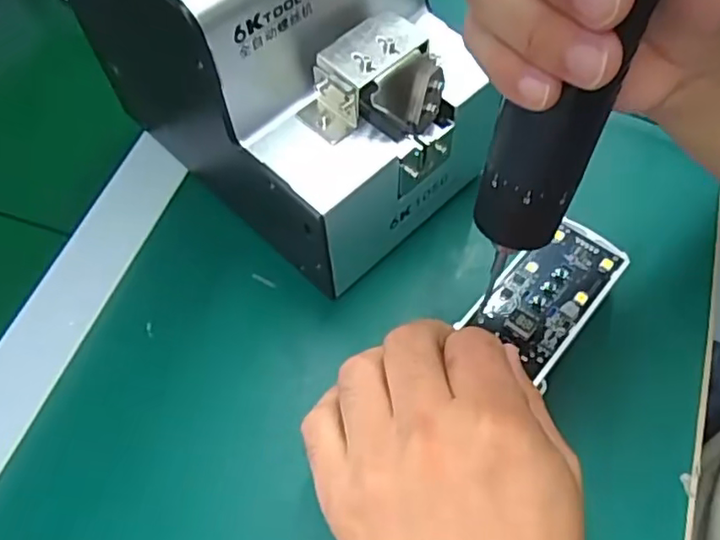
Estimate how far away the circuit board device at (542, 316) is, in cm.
29.9
